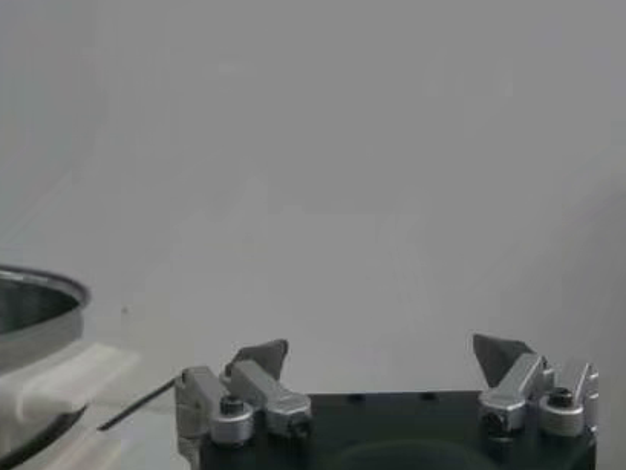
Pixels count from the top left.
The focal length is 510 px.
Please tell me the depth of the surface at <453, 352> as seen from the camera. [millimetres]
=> About 618 mm.
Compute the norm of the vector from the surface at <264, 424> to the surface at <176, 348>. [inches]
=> About 22.0 in.
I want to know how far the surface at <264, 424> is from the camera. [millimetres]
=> About 156 mm.
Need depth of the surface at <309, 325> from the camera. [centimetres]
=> About 64.7 cm.
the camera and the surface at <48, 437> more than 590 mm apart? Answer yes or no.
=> No.
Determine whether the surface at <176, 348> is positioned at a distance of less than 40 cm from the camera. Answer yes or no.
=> No.
